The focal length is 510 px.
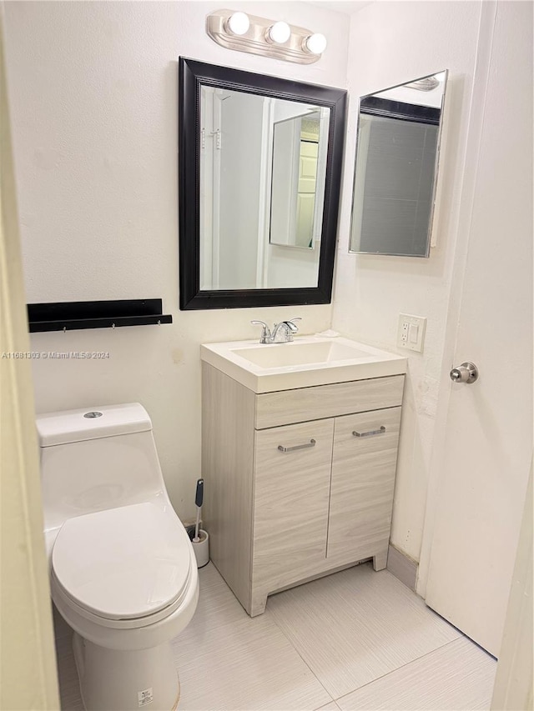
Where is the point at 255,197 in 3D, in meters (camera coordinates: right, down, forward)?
(-0.04, -0.63, 2.04)

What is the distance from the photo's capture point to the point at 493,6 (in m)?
1.48

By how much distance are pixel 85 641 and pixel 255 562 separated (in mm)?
592

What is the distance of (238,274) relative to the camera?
6.75ft

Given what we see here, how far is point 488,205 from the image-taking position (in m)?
1.54

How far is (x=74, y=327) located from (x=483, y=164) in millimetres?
1409

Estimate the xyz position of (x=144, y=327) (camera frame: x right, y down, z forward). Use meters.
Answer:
(-0.46, -0.10, 1.93)

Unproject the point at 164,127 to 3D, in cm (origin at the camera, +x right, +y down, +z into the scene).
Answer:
(-36, -81, 181)

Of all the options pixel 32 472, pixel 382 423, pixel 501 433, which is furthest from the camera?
pixel 382 423

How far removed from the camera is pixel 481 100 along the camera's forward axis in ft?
5.09

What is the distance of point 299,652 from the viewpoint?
1.69 m

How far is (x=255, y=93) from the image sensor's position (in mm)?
1922

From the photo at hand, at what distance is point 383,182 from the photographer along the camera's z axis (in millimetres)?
1928

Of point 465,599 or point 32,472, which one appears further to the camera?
point 465,599

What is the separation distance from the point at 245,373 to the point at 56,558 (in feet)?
2.53

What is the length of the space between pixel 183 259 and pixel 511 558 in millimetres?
1493

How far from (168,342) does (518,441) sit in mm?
1255

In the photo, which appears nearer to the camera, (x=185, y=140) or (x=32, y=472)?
(x=32, y=472)

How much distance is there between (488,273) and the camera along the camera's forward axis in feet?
5.13

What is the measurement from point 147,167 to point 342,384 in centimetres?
103

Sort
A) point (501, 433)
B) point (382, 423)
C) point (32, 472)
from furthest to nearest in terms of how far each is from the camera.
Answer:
point (382, 423)
point (501, 433)
point (32, 472)

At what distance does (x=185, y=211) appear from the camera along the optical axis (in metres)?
1.89
